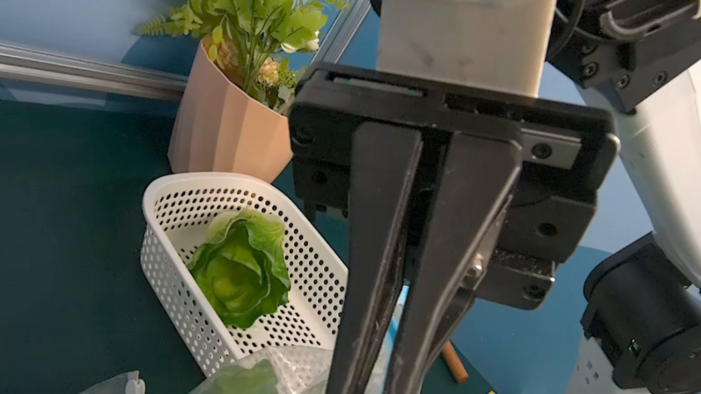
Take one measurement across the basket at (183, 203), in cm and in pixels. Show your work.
Actual size ~ 23.4 cm
Opposite edges: (150, 284), (328, 244)
Apparent size = sqrt((328 - 150)**2 + (284 - 244)**2) = 182 px
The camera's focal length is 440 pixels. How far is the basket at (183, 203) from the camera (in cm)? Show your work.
Depth = focal length * actual size / apparent size = 440 * 23.4 / 182 = 56.6 cm
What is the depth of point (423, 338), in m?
0.113
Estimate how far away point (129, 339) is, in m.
0.432
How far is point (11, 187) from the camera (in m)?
0.471
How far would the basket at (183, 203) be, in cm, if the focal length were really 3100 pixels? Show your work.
Depth = focal length * actual size / apparent size = 3100 * 23.4 / 182 = 398.6 cm
